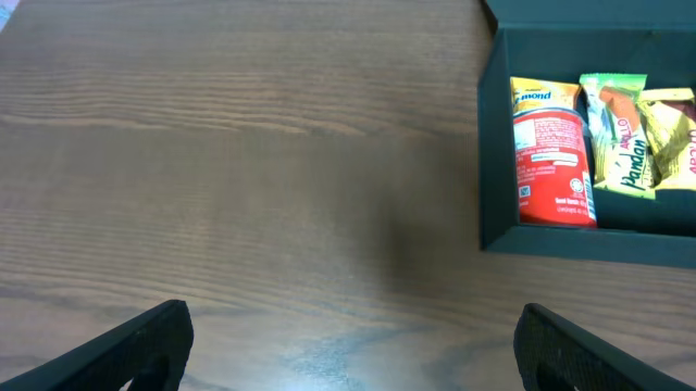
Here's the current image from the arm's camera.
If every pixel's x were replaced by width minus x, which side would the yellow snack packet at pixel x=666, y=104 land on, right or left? left
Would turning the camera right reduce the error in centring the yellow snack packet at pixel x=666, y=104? yes
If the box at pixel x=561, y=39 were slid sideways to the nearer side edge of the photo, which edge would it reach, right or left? right
